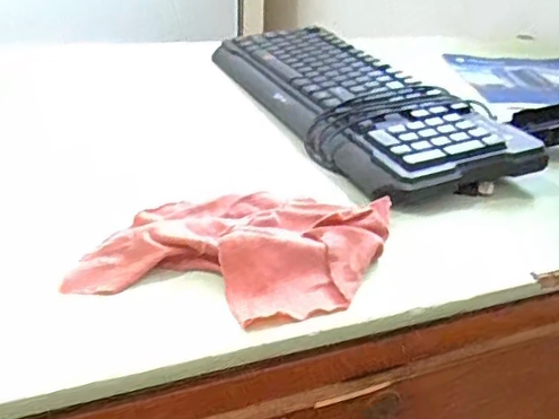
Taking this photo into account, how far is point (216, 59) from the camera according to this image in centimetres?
82.3

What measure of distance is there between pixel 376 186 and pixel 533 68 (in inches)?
19.80

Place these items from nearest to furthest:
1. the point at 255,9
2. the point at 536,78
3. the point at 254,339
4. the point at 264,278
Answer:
the point at 254,339 < the point at 264,278 < the point at 536,78 < the point at 255,9

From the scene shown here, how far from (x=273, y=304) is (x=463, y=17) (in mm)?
1348

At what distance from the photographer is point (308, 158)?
576mm

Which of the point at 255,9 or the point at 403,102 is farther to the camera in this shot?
the point at 255,9

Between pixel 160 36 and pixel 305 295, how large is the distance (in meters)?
1.712

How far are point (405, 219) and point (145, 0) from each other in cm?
163.5

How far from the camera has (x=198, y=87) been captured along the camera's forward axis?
2.536 ft

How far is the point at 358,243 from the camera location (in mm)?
412

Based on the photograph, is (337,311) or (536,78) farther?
(536,78)

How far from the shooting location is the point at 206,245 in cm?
40.3

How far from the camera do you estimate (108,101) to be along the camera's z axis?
0.762 m

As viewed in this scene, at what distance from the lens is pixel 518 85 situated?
820 millimetres

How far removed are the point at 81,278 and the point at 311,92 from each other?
1.100ft

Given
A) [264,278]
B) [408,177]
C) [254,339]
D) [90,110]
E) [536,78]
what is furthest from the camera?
[536,78]

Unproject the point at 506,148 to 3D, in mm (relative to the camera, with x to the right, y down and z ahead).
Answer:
(184, -50, 515)

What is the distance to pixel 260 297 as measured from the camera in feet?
1.259

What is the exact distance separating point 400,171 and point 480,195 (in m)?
0.079

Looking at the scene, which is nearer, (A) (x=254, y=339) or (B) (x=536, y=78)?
(A) (x=254, y=339)

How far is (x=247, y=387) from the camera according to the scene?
0.383m

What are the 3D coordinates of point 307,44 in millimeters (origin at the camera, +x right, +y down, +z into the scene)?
(35, -199, 798)

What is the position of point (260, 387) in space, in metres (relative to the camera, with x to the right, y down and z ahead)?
(-0.012, 0.107, 0.386)
